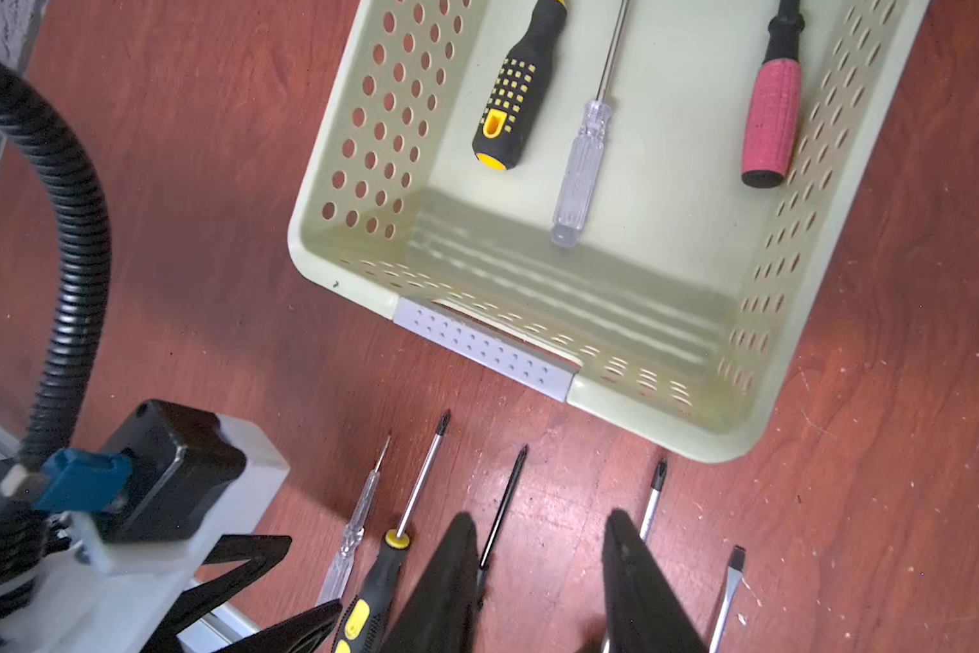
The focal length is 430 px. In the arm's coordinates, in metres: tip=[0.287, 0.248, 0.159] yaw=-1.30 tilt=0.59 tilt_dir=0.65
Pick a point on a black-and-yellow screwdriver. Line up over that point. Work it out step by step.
Black-and-yellow screwdriver: pixel (519, 91)
Going straight down, the gripper lands at: (617, 415)
Offset right in the picture ≈ -0.048 m
Offset up in the picture ≈ 0.163 m
Picture right, in the arm's axes = (cos(yaw), sin(yaw)) = (cos(-1.30), sin(-1.30)) = (0.267, -0.964)
Picture up, in the arm's axes = (-sin(yaw), cos(yaw)) = (0.964, 0.267)
Move = offset right * picture right + offset up * picture up = -0.048 * (0.267, -0.964) + 0.163 * (0.964, 0.267) = (0.144, 0.090) m
Goal = tip + move = (0.287, 0.248) + (0.144, 0.090) = (0.431, 0.338) m
Length of the move = sqrt(0.144^2 + 0.090^2) = 0.170 m
Lined up to begin with (within 0.02 m)? 0.170 >= 0.02, so no
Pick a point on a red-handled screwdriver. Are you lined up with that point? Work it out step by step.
Red-handled screwdriver: pixel (776, 91)
Going straight down, the gripper lands at: (617, 415)
Offset right in the picture ≈ 0.079 m
Offset up in the picture ≈ 0.150 m
Picture right, in the arm's axes = (cos(yaw), sin(yaw)) = (cos(-1.30), sin(-1.30)) = (0.267, -0.964)
Picture up, in the arm's axes = (-sin(yaw), cos(yaw)) = (0.964, 0.267)
Move = offset right * picture right + offset up * picture up = 0.079 * (0.267, -0.964) + 0.150 * (0.964, 0.267) = (0.166, -0.036) m
Goal = tip + move = (0.287, 0.248) + (0.166, -0.036) = (0.453, 0.212) m
Length of the move = sqrt(0.166^2 + (-0.036)^2) = 0.170 m
Lined up (within 0.02 m)? 0.170 >= 0.02, so no
